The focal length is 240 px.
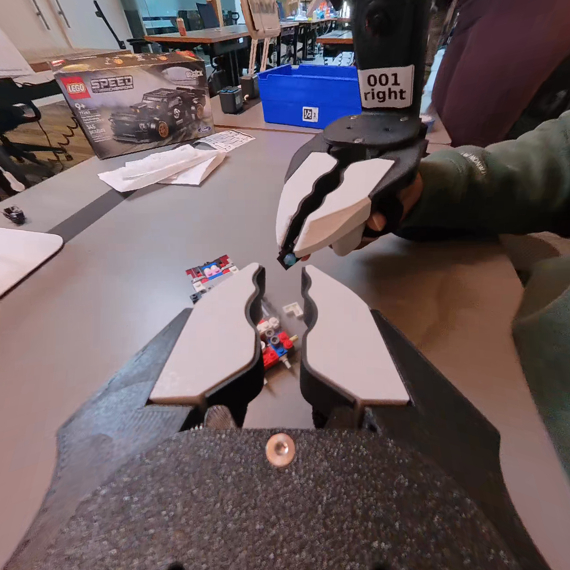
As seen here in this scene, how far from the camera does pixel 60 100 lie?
3.800 metres

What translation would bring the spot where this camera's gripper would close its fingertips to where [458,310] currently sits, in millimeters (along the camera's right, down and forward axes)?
(178, 36, 100)

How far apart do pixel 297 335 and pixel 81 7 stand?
255.63 inches

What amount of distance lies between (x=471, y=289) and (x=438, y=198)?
0.105 metres

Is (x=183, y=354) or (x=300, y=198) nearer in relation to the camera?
(x=183, y=354)

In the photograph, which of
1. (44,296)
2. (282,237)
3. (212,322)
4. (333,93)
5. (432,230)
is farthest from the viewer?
(333,93)

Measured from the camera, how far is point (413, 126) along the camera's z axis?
17.1 cm

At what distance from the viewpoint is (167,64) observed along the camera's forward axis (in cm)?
46.2

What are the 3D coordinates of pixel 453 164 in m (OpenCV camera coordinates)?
(0.178, -0.127, 0.252)

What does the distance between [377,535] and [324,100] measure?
0.716 metres

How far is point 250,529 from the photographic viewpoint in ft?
0.129

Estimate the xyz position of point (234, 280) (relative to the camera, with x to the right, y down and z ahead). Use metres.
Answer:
(-0.023, -0.002, 0.109)

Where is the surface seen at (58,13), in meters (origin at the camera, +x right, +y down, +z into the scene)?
(-3.339, -3.990, 3.518)

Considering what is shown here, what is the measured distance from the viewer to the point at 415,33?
0.143 meters

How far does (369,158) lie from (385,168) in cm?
2.4

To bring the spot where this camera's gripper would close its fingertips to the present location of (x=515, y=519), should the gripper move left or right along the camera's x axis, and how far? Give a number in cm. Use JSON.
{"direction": "right", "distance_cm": 4.4}

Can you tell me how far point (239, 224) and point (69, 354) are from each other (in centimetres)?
23.8

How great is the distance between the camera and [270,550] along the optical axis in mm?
37

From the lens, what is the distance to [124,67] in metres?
0.432

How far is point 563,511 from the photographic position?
14.5cm

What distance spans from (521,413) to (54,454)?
1.115 ft

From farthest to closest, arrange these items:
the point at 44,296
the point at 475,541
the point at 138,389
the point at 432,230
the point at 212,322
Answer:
1. the point at 432,230
2. the point at 44,296
3. the point at 212,322
4. the point at 138,389
5. the point at 475,541

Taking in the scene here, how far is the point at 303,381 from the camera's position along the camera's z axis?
75 mm

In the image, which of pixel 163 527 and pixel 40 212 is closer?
pixel 163 527

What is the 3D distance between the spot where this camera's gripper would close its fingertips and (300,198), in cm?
5.1

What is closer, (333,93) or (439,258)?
(439,258)

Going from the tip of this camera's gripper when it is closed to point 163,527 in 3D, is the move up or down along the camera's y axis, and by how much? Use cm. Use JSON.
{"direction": "down", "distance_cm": 4.9}
